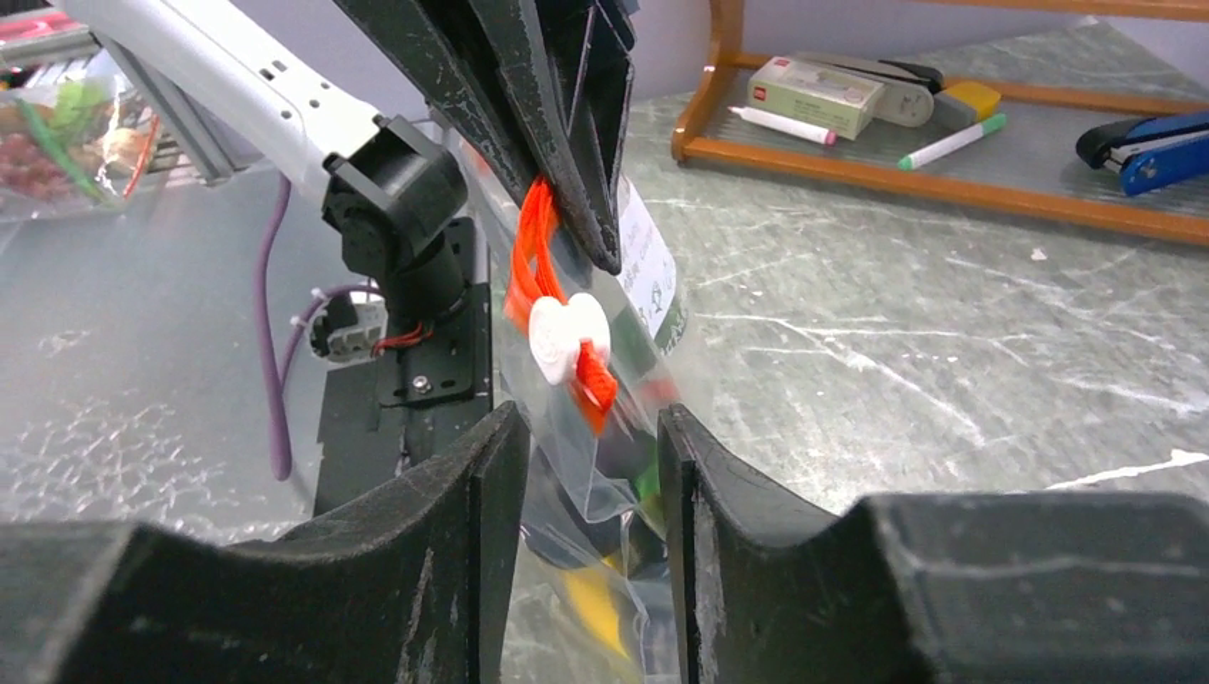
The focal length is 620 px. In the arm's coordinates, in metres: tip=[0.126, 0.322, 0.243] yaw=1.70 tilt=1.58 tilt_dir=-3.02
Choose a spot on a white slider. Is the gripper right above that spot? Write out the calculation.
White slider: pixel (565, 327)
Where the gripper would land: (644, 663)
Gap right in the image ≈ 0.001 m
Gap up in the image ≈ -0.009 m, after correcting for the viewing angle (in raw pixels, the point is above the landing spot)
Image right, in the arm's axes = (cos(yaw), sin(yaw)) = (cos(1.70), sin(1.70)) = (-0.129, 0.992)
Image up, in the arm's axes = (-sin(yaw), cos(yaw)) = (-0.992, -0.129)
Move = gap right × image right + gap up × image up = 0.001 × (-0.129, 0.992) + (-0.009) × (-0.992, -0.129) = (0.009, 0.002) m
Goal = tip + move = (0.126, 0.322) + (0.009, 0.002) = (0.135, 0.324) m
Distance to move = √(0.009² + 0.002²) = 0.009 m
Lined up (within 0.02 m)? 0.009 < 0.02, so yes
